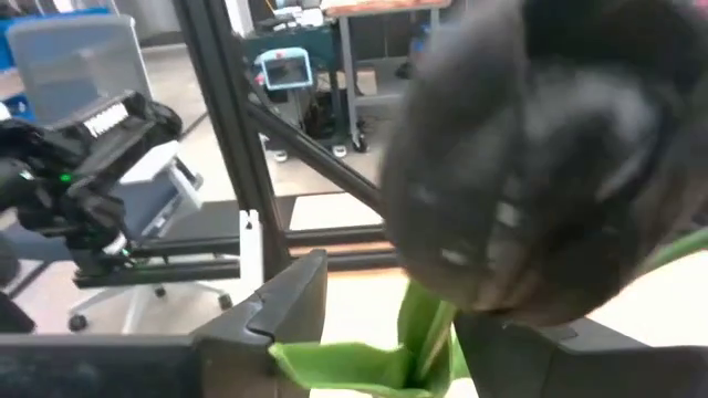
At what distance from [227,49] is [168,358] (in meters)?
0.334

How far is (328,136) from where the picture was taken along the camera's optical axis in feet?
8.637

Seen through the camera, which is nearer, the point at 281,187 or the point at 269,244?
the point at 269,244

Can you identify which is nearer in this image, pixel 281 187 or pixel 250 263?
pixel 250 263

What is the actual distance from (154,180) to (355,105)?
5.054 ft

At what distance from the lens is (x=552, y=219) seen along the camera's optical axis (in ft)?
0.158

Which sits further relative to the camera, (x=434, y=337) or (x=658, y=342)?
(x=658, y=342)

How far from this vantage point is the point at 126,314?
4.972ft

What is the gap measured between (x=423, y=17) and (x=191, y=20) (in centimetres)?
271.2

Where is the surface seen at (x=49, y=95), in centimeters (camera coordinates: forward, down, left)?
(126.5, -37.6, 109.5)

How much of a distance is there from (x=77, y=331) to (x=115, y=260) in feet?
4.540

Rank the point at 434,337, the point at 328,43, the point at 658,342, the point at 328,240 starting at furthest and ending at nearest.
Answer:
the point at 328,43
the point at 328,240
the point at 658,342
the point at 434,337

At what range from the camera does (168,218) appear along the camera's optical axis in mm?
1317

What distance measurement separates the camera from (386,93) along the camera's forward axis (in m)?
2.587

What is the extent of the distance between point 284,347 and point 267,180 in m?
0.355

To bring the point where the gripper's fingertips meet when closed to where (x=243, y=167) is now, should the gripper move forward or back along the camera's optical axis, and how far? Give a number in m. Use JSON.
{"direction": "forward", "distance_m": 0.272}

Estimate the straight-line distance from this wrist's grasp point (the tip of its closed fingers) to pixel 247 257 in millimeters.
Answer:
327

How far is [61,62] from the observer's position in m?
1.223

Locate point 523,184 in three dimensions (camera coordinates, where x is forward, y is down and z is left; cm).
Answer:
(4.7, -0.2, -2.2)

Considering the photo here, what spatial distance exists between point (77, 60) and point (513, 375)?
159.7 centimetres

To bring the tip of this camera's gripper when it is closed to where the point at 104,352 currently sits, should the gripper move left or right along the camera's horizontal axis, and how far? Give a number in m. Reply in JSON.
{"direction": "left", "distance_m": 0.035}

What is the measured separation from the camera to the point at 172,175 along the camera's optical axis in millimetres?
1249

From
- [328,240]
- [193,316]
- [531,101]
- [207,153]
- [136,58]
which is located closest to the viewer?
[531,101]

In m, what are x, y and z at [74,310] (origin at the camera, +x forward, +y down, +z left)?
(1.532, 0.474, 1.216)

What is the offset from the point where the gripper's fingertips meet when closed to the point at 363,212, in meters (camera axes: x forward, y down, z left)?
(0.436, 0.000, -0.002)

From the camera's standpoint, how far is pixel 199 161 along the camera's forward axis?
2783mm

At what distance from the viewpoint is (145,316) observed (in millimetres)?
1493
